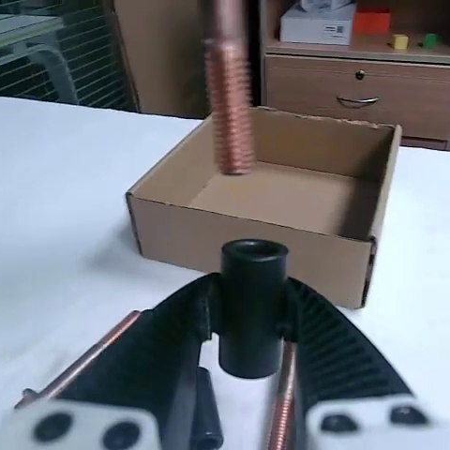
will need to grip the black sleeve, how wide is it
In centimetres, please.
1.8 cm
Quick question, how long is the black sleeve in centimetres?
4.3 cm
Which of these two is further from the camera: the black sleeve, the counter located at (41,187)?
the counter
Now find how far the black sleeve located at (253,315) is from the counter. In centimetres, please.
31.3 cm
